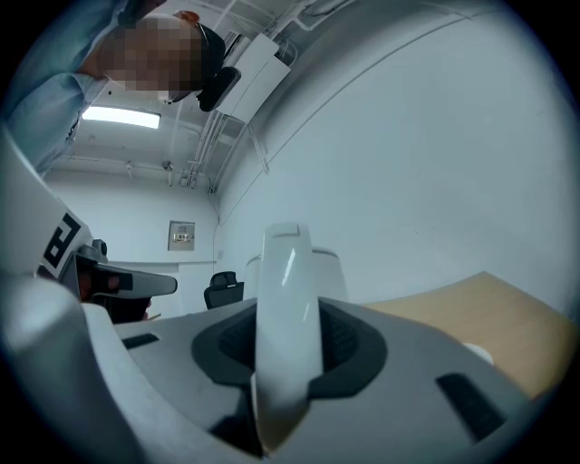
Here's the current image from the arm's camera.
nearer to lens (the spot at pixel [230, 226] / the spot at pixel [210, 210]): the spot at pixel [230, 226]
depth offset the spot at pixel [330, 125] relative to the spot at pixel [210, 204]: -1.60 m
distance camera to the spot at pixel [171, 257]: 1.68 m
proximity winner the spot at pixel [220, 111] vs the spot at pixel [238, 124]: the spot at pixel [220, 111]
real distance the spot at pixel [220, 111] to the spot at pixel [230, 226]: 1.48 m
